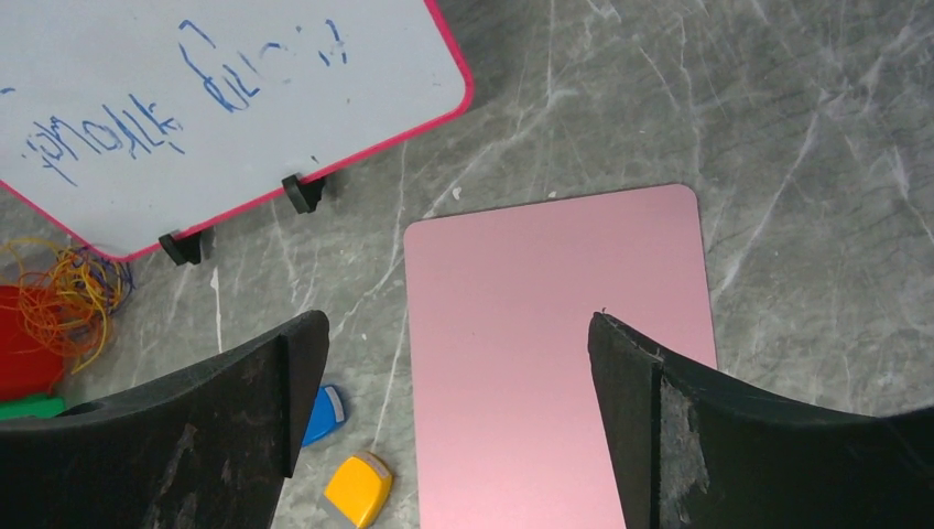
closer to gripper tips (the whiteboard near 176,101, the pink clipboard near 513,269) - The pink clipboard.
